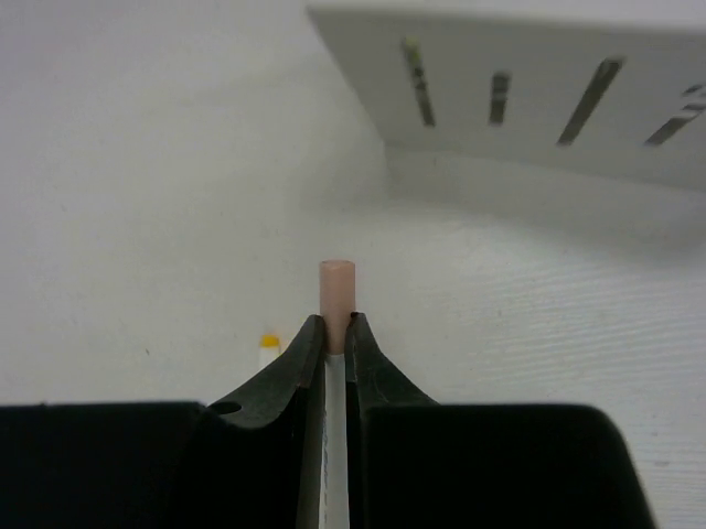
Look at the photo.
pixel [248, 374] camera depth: 27cm
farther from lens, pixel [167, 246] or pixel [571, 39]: pixel [167, 246]
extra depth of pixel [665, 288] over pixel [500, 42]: 8cm
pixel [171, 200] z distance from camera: 29cm
